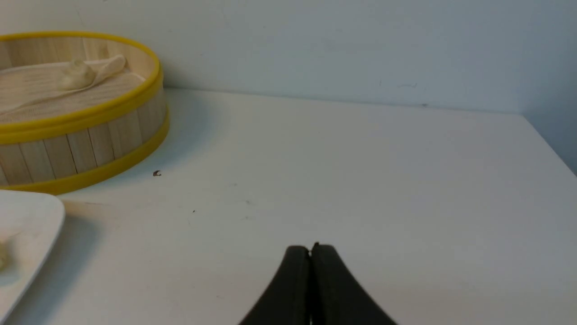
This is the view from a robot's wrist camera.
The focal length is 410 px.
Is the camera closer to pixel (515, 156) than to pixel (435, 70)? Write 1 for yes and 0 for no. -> 1
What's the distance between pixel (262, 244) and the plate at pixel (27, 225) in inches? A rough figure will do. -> 7 inches
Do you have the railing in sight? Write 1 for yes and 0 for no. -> 0
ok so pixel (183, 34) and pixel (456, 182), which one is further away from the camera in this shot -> pixel (183, 34)
